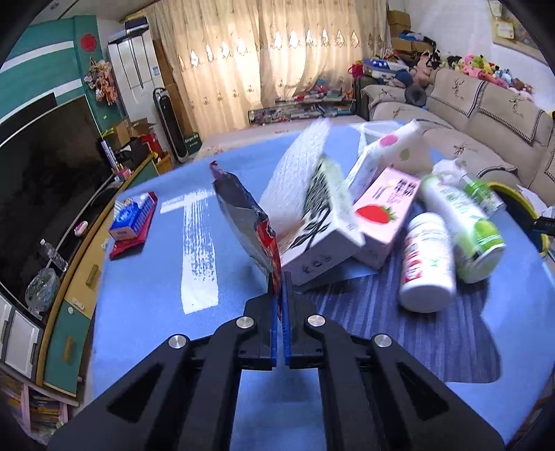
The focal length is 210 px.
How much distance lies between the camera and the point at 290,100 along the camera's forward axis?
2254 mm

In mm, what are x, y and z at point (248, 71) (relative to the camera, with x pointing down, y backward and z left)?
(-1924, -2090, 327)

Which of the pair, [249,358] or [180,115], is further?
[180,115]

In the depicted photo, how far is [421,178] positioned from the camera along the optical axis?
8.39 inches

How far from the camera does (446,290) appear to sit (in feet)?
0.361

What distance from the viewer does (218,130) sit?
250.5 centimetres

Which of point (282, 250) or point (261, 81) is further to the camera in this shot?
point (261, 81)

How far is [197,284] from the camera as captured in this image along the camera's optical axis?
196 millimetres

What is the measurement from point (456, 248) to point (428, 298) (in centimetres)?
6.5

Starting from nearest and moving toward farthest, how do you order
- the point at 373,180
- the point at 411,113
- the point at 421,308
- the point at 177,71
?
the point at 421,308 < the point at 373,180 < the point at 411,113 < the point at 177,71

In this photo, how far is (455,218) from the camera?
14.8 cm

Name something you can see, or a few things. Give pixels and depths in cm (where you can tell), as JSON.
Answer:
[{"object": "white box", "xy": [319, 226], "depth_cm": 14.4}, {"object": "pink strawberry milk carton", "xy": [385, 215], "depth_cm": 17.3}, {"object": "green-and-white bottle", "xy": [465, 222]}, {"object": "TV cabinet", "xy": [81, 292]}, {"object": "white pill bottle", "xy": [428, 260], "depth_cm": 12.7}, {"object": "blue tablecloth", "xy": [145, 312], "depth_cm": 17.7}]

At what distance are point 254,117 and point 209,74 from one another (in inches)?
32.59

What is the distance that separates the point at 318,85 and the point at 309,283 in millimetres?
2793

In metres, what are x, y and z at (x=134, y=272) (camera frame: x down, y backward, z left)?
(0.054, -0.217, 0.174)

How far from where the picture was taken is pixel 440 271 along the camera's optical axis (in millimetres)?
117

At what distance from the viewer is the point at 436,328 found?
12.5cm

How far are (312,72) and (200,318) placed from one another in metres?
2.846
